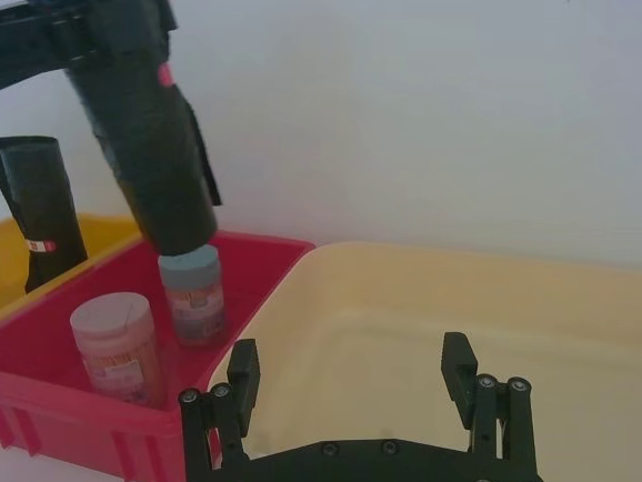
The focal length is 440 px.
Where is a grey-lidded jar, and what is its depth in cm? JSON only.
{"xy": [189, 274], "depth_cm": 35.1}
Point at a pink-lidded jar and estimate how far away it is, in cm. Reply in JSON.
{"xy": [112, 324], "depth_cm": 28.1}
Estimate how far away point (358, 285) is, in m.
0.42
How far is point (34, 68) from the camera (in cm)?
16.6
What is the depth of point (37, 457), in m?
0.28
